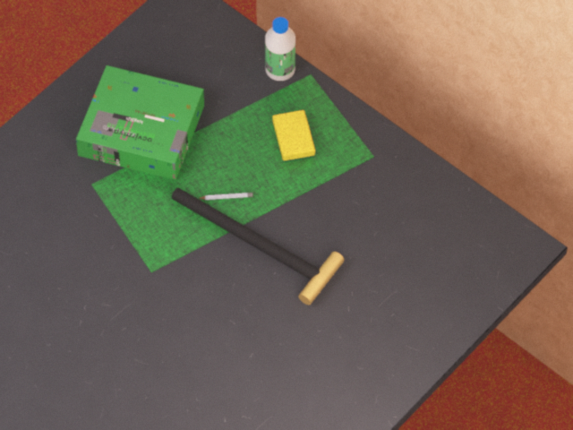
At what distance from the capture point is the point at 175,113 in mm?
4293

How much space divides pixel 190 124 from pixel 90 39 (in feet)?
4.498

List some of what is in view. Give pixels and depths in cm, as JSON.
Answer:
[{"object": "pencil", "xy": [227, 196], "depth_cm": 425.3}, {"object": "bottle", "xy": [280, 50], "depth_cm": 432.4}]

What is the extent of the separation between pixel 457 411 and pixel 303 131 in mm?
1010

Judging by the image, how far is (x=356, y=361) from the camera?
407.7cm

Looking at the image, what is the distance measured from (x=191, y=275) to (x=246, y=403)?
11.14 inches

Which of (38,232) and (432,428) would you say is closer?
(38,232)

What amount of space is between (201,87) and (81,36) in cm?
126.6

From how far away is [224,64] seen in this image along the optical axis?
4.426m

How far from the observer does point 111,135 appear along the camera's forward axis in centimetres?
426.5

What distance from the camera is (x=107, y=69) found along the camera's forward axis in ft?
14.260

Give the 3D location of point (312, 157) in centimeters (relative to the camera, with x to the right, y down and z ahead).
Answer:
(5.0, -10.9, 430.7)

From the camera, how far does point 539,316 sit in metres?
4.985

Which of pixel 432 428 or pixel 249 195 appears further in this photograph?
pixel 432 428

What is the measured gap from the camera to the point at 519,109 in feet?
14.671

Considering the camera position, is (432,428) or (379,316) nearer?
(379,316)

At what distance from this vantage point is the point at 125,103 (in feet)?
14.122

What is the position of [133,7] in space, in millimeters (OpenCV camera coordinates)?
(-378, -513, 5649)
